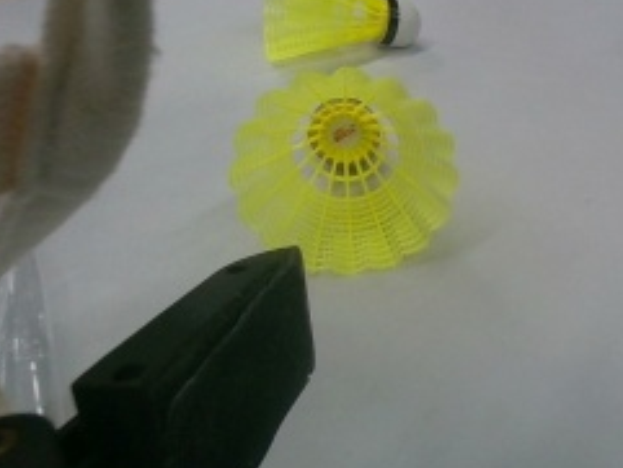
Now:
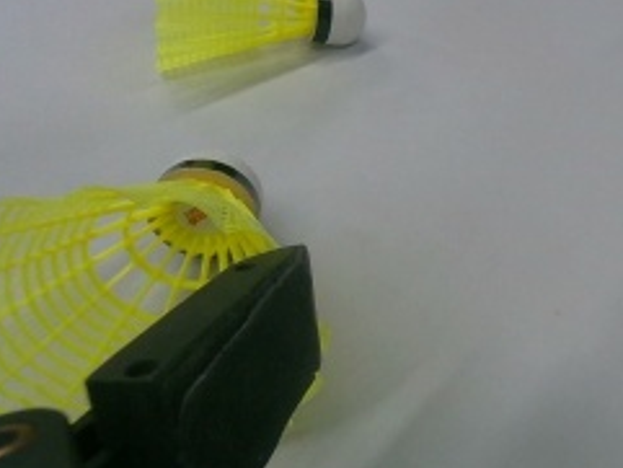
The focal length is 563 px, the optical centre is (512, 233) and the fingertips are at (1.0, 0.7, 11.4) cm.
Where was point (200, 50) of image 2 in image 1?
[301, 45]
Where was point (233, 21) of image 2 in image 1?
[326, 23]
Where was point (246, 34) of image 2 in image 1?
[335, 34]
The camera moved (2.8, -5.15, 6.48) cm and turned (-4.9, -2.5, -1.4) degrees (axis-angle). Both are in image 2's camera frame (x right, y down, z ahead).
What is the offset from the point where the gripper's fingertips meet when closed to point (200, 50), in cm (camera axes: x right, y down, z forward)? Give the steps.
In image 1: (301, 45)
Lens distortion: small
Without the rotation = (301, 45) rotated by (4.9, 2.5, 1.4) degrees = (327, -12)
Disparity in x = 327 - 200 = 127 px
Pixels from centre = 327 - 512 = -185 px
Depth = (focal length * move right - pixels from centre * move ahead) / disparity = (563 * 2.8 - (-185) * 6.48) / 127 = (1576.4 - (-1198.8)) / 127 = 2775.2 / 127 = 21.9 cm
Right of the camera ~ -12.3 cm
Down from the camera ~ -7.2 cm
Offset = (right, down, depth) - fingertips = (-12.3, -7.2, 21.9) - (1.0, 0.7, 11.4) = (-13.3, -7.9, 10.5) cm
Would closing now pinch that exact spot? no
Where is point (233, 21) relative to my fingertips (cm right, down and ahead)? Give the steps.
In image 1: (326, 23)
Lens distortion: small
Without the rotation = (326, 23) rotated by (4.9, 2.5, 1.4) degrees = (352, -35)
Disparity in x = 352 - 233 = 119 px
Pixels from centre = 352 - 512 = -160 px
Depth = (focal length * move right - pixels from centre * move ahead) / disparity = (563 * 2.8 - (-160) * 6.48) / 119 = (1576.4 - (-1036.8)) / 119 = 2613.2 / 119 = 22.0 cm
Right of the camera ~ -11.0 cm
Down from the camera ~ -8.4 cm
Offset = (right, down, depth) - fingertips = (-11.0, -8.4, 22.0) - (1.0, 0.7, 11.4) = (-12.0, -9.1, 10.6) cm
Would closing now pinch that exact spot? no
